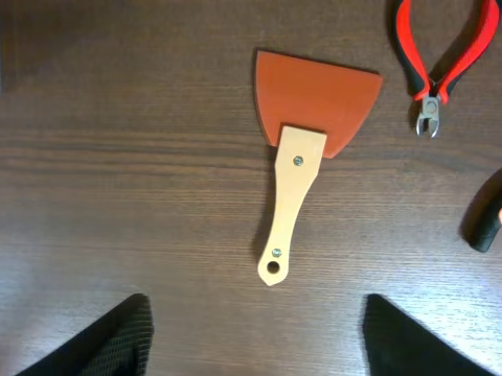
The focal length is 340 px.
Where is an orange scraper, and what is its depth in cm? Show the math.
Location: (316, 95)
Opposite edges: (275, 283), (320, 63)
Span in the image = sqrt((320 - 275)**2 + (283 - 63)**2) = 225 px
Actual span ~ 17.9 cm
Distance = focal length * actual span / span in the image = 340 * 17.9 / 225 = 27.0 cm
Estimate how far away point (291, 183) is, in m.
0.27
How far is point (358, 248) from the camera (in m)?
0.28
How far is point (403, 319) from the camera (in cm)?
7.6
